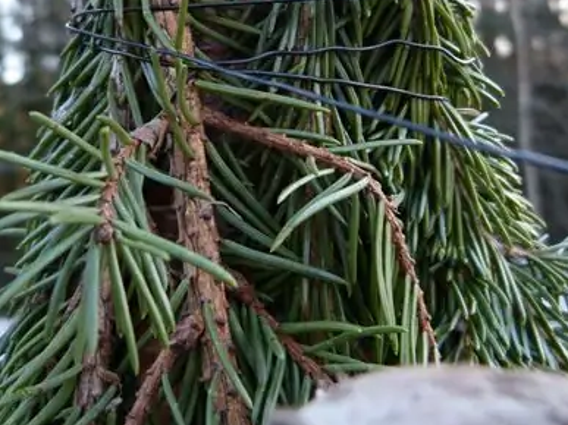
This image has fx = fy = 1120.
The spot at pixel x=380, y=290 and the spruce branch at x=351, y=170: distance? Straight line: 2.5 centimeters.
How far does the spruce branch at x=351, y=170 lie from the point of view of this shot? Close to 23.0 centimeters.
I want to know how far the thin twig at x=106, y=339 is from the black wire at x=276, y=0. Roughly 7.6 centimeters.
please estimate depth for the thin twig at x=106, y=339 22.2 centimeters from the camera.
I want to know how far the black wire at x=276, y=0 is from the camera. 23.3 centimeters from the camera.
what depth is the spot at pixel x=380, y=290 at The spot at pixel x=380, y=290 sits about 22.9 centimeters away.
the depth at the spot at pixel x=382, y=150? It's roughly 25.0 centimeters from the lens.
